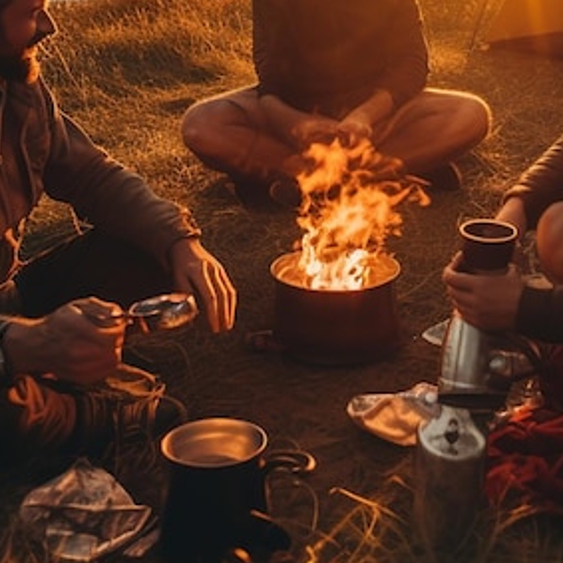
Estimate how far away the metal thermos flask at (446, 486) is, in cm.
239.8
